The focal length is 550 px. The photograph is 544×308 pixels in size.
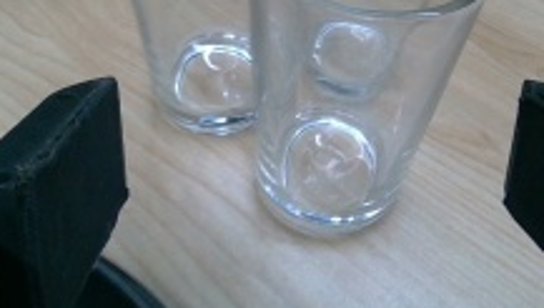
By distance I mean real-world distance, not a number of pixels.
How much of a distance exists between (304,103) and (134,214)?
93mm

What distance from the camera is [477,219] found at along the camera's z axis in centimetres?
21.2

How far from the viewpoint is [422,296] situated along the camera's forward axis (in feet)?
0.639

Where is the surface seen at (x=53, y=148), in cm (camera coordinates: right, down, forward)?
(-2.9, -0.1, 7.3)

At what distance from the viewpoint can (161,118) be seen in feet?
0.772

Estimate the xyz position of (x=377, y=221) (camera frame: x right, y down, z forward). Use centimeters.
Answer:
(4.0, 2.5, 21.1)

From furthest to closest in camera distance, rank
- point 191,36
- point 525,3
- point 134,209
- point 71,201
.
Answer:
point 525,3 > point 134,209 > point 191,36 > point 71,201

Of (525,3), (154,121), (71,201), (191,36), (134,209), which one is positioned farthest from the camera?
(525,3)

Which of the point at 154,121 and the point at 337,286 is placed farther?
the point at 154,121

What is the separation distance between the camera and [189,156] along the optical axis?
224mm

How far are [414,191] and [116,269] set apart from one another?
118 mm

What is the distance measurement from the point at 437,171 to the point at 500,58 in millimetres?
79

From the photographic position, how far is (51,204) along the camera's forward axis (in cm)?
7.2

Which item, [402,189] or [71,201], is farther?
[402,189]

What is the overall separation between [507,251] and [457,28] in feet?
0.368

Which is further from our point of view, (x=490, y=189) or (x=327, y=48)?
(x=490, y=189)

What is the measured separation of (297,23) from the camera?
0.125 metres

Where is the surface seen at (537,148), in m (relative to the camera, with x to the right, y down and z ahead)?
(0.043, -0.001, 0.089)

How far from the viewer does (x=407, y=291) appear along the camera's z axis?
196 millimetres

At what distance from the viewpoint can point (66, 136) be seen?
7.6 centimetres

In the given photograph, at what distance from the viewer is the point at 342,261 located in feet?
0.661

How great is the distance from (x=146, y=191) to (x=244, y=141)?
4.5cm

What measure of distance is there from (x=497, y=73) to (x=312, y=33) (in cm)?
16.3
